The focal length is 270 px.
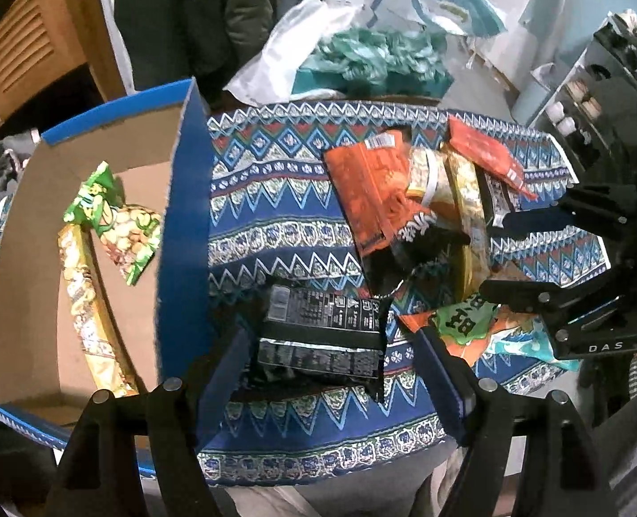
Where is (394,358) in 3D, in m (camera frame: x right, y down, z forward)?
(0.068, 0.091, 0.229)

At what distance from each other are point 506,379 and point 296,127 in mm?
370

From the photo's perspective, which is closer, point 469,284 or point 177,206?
point 177,206

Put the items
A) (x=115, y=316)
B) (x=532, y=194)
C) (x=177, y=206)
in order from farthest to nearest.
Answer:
1. (x=532, y=194)
2. (x=115, y=316)
3. (x=177, y=206)

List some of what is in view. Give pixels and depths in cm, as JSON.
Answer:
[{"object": "bench", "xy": [277, 233], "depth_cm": 24.8}, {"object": "cardboard box", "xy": [183, 242], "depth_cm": 17.7}, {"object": "black snack pack", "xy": [322, 335], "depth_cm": 19.7}]

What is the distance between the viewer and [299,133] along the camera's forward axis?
302 mm

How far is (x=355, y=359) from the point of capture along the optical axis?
0.190 meters

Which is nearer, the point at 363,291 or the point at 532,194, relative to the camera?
the point at 363,291

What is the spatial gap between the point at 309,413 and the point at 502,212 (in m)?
0.312

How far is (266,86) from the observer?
15.51 inches

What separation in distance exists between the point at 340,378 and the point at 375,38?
0.514 meters

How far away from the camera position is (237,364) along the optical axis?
0.095 metres

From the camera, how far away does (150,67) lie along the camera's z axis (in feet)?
1.114

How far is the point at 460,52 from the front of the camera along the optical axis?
34.7cm

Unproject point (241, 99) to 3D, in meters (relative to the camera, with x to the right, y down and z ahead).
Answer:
(-0.144, -0.290, 0.426)

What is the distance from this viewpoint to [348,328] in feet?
0.663

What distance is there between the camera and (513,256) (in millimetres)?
293

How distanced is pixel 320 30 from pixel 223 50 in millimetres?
185
